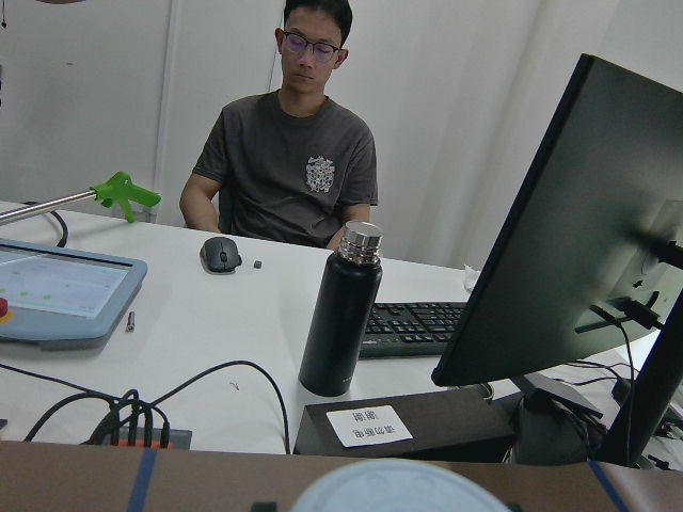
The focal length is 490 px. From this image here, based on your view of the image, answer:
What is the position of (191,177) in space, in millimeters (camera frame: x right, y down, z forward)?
(-428, -218, 1398)

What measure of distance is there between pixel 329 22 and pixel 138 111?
1.132 metres

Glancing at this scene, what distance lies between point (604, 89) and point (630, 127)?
63 millimetres

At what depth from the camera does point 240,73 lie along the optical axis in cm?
205.1

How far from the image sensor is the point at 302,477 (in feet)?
1.266

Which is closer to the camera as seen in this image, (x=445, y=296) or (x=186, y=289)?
(x=186, y=289)

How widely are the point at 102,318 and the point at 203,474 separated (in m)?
0.340

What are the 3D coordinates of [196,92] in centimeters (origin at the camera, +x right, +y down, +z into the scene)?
(-60.5, -67.3, 204.7)

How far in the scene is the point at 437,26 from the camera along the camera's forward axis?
2111 mm

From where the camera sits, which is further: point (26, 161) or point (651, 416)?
point (26, 161)

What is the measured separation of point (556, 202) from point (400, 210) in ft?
6.668

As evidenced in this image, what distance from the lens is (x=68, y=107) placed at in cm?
197.6

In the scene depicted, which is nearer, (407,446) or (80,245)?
(407,446)

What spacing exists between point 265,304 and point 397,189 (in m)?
1.665

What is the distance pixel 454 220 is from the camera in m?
2.118

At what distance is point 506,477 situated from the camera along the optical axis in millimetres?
433

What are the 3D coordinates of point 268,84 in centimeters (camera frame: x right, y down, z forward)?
(-31.5, -71.9, 209.0)

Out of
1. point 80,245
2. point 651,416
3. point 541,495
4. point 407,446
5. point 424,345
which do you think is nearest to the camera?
point 541,495

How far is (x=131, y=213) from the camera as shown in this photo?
0.972 m

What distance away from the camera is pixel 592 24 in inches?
63.31

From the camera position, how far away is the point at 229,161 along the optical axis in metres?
1.386

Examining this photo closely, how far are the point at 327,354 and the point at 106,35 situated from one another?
184.0cm

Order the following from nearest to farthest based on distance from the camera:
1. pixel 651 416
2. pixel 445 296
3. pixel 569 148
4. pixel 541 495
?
pixel 569 148 < pixel 541 495 < pixel 651 416 < pixel 445 296
